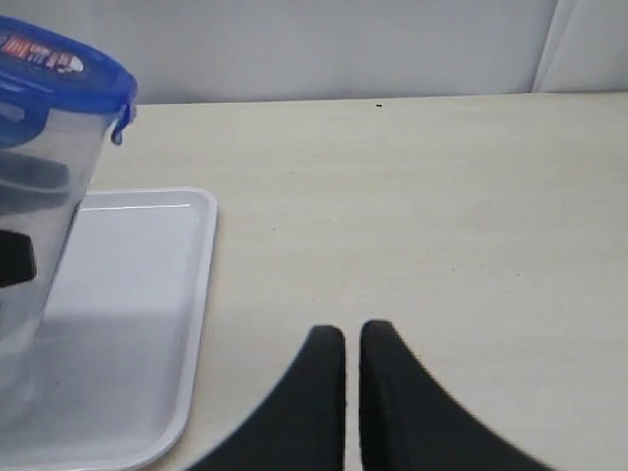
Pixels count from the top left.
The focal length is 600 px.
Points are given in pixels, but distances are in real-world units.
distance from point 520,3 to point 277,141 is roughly 296mm
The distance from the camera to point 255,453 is 70mm.
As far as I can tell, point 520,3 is 633mm from the camera.
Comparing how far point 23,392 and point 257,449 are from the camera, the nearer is point 257,449.
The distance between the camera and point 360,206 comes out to 513mm.
